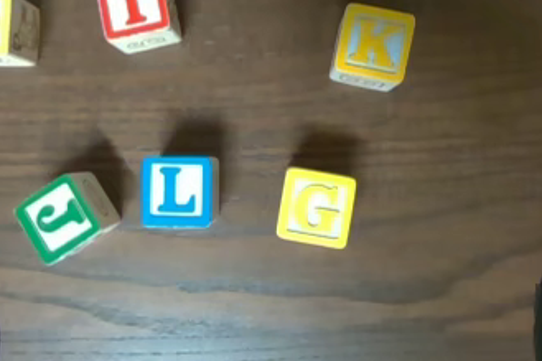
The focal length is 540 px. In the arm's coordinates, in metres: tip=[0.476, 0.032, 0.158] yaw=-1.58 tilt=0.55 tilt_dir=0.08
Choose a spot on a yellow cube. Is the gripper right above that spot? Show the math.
Yellow cube: pixel (315, 213)
Where the gripper would land: (271, 236)
Error right in the image ≈ 0.020 m
Error up in the image ≈ 0.013 m
Image right, in the arm's axes = (cos(yaw), sin(yaw)) = (cos(-1.58), sin(-1.58)) = (-0.009, -1.000)
Image up, in the arm's axes = (-sin(yaw), cos(yaw)) = (1.000, -0.009)
Move = error right * image right + error up * image up = 0.020 * (-0.009, -1.000) + 0.013 * (1.000, -0.009) = (0.013, -0.020) m
Target = tip + move = (0.476, 0.032) + (0.013, -0.020) = (0.489, 0.012) m
Distance to move = sqrt(0.013^2 + (-0.020)^2) = 0.024 m
Lined up (within 0.02 m)? 0.024 >= 0.02, so no
